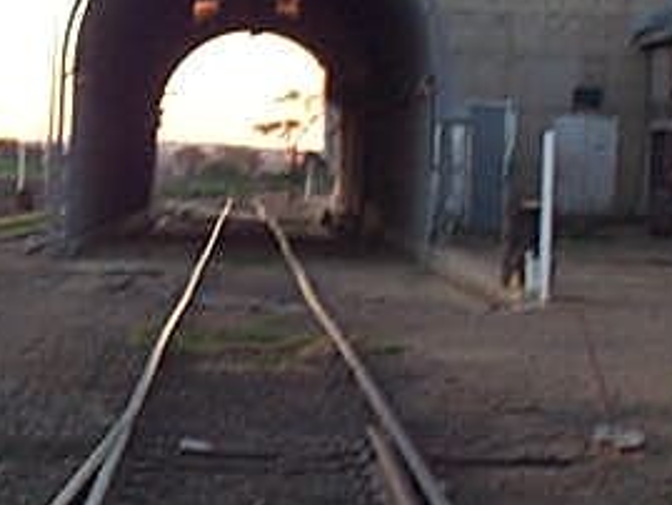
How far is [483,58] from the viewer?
37423mm

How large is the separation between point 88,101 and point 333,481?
23823 mm

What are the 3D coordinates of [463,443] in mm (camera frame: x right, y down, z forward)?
(748, 1125, 11487)

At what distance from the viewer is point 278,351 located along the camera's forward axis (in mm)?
16397

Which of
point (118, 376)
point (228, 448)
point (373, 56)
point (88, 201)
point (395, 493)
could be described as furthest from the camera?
point (373, 56)

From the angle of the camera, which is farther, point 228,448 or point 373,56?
point 373,56

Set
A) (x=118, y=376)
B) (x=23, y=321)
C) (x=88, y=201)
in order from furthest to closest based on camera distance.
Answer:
(x=88, y=201) → (x=23, y=321) → (x=118, y=376)

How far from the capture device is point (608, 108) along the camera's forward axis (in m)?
37.6

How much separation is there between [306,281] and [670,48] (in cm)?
1251

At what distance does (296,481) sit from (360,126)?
38494 mm

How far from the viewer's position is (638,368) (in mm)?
15417

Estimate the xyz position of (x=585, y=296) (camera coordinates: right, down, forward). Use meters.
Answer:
(2.87, 0.51, 22.60)

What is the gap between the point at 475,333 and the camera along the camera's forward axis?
18614 millimetres

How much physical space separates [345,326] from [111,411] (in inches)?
278

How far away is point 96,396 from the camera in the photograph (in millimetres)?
13377

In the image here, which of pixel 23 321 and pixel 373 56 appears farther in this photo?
pixel 373 56

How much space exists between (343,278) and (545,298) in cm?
658

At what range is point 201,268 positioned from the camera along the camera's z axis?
28.3 meters

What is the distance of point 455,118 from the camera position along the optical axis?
30.7 meters

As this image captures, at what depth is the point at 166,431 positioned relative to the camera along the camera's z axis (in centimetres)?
1147

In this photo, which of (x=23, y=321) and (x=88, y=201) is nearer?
(x=23, y=321)

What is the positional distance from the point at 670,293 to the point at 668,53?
13772 millimetres

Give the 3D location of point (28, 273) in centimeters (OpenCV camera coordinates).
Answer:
(-424, 29, 2664)
